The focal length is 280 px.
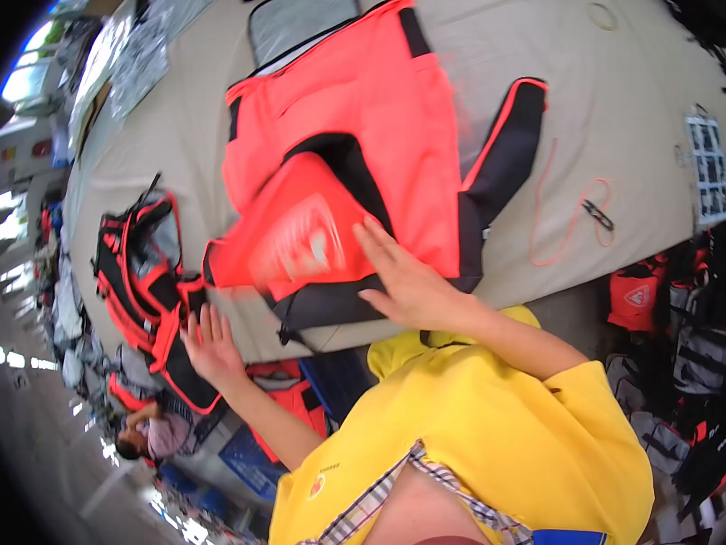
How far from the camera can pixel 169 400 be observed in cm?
120.3

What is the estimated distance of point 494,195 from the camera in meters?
0.366

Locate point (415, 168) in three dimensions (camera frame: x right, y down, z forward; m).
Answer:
(0.072, -0.149, 0.373)

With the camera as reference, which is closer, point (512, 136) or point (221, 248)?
point (221, 248)

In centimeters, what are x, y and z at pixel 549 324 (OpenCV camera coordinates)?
(93.6, 27.1, 116.0)

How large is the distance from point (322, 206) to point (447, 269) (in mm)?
197

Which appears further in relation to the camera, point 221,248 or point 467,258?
point 467,258

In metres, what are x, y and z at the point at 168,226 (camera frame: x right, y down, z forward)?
(-0.662, -0.149, 0.760)

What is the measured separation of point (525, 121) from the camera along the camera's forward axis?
32.5 cm

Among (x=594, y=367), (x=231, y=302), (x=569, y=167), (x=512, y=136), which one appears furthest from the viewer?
(x=231, y=302)

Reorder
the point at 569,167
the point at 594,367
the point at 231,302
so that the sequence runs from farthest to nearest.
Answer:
the point at 231,302
the point at 569,167
the point at 594,367

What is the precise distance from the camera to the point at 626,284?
0.716 metres

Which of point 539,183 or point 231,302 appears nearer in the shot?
point 539,183

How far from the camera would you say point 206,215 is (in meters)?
0.677

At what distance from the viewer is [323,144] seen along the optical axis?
40.7cm

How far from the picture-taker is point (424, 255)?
1.286ft

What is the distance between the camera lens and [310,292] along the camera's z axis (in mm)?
519

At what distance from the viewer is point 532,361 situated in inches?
11.53

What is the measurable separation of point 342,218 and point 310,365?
97.7 cm

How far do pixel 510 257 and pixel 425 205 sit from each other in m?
0.243

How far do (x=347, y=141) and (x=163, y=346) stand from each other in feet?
3.077

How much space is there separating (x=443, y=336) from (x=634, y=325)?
106.4cm

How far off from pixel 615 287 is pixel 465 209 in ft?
3.115
